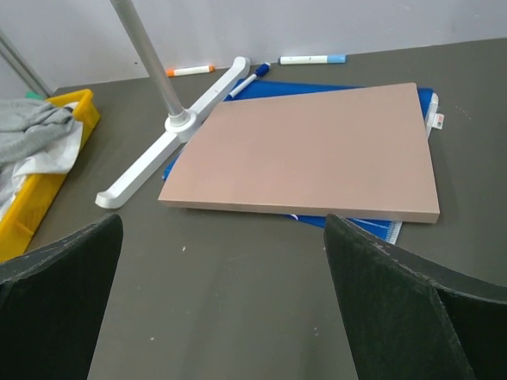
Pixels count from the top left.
Figure out the distance from the fingertips to the brown board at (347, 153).
[A] 195 millimeters
[B] 130 millimeters
[C] 436 millimeters
[D] 291 millimeters
[D]
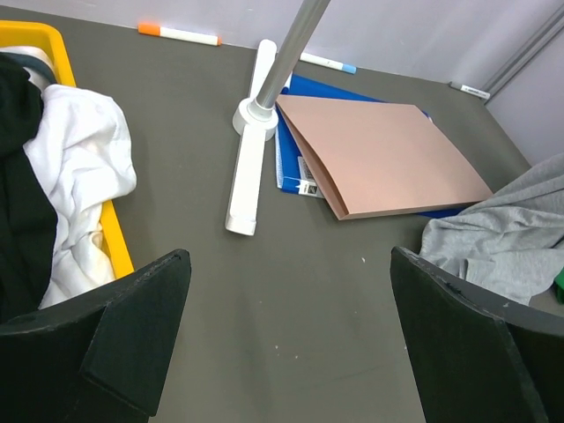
Figure out the distance from the fingertips to the grey fabric at (502, 244).
[A] 281 millimeters
[B] 403 millimeters
[B]
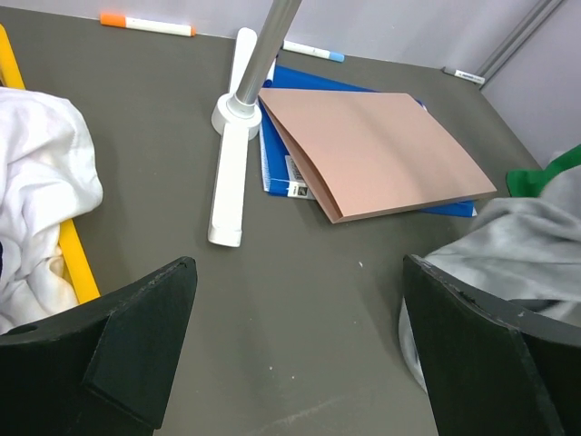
Figure out the distance from the fingertips to the grey fabric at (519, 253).
[A] 385 millimeters
[B] 264 millimeters
[B]
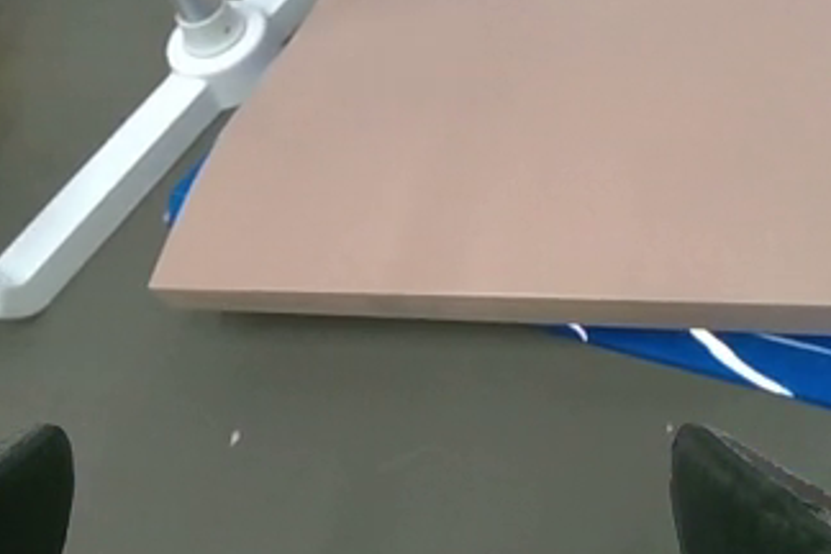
Figure out the distance from the fingertips to the brown board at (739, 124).
[A] 278 millimeters
[B] 1217 millimeters
[C] 582 millimeters
[A]
